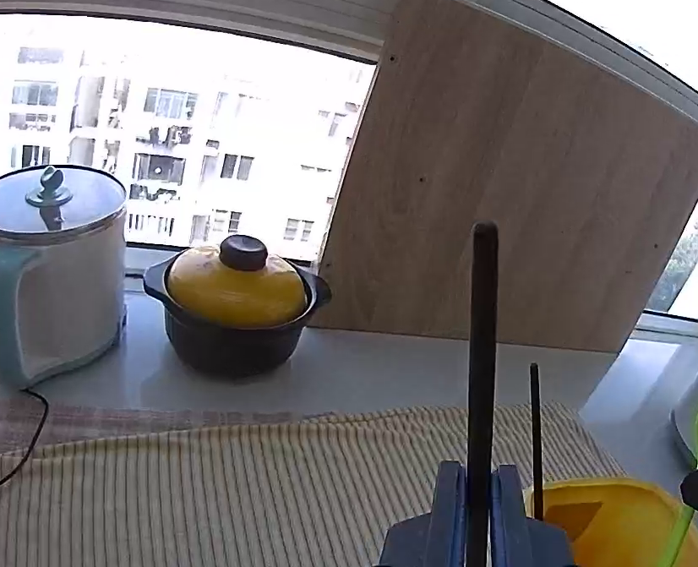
I want to know how far the yellow-lidded casserole near [241, 308] is from the camera. I need it in cm.
49.2 centimetres.
Say which is more distant from the camera: the wooden board near [524, 193] or the container near [634, 532].
The wooden board.
So is the striped cloth near [93, 532] further from the camera than 70 centimetres, would you say?
No.
i need the depth for pixel [441, 54]
I need it in cm.
51.9 centimetres.
Please give distance of pixel [633, 25] from the pale kettle pot near [51, 269]. I need it in cm.
80.1 centimetres.
Between pixel [132, 20] and pixel [217, 493], which is further from where the shot was taken?
Pixel [132, 20].
What's the camera's distance to the pale kettle pot near [51, 269] in cm?
39.5 centimetres.
What depth does the camera see pixel [357, 128] at in cm?
54.6 centimetres.
